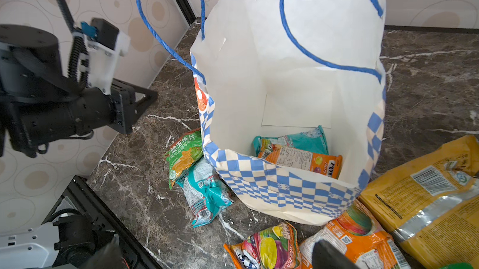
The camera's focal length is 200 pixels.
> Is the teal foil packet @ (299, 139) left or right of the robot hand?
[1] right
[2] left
[1]
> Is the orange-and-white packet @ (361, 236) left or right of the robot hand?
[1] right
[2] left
[1]
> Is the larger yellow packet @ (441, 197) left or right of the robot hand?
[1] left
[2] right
[2]
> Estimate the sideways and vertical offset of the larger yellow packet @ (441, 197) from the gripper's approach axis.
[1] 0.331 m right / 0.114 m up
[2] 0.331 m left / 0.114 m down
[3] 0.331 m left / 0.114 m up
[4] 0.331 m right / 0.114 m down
[4]
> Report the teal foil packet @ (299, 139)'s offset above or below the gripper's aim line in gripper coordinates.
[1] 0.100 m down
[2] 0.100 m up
[1]
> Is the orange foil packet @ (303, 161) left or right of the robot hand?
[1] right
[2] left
[1]
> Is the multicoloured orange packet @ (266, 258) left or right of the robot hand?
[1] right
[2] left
[1]
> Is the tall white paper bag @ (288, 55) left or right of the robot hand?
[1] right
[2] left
[1]
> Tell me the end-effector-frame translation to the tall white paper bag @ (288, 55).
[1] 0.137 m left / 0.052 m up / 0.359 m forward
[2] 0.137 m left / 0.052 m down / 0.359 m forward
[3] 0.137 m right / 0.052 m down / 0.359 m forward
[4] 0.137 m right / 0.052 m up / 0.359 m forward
[4]
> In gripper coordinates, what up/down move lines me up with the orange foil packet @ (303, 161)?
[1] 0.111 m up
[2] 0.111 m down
[2]
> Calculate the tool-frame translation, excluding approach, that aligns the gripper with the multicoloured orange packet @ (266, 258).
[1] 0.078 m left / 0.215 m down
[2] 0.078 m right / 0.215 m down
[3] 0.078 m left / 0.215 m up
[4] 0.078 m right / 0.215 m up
[2]
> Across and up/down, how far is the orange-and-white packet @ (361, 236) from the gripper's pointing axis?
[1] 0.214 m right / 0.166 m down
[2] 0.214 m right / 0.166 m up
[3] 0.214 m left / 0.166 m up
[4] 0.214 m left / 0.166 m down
[1]
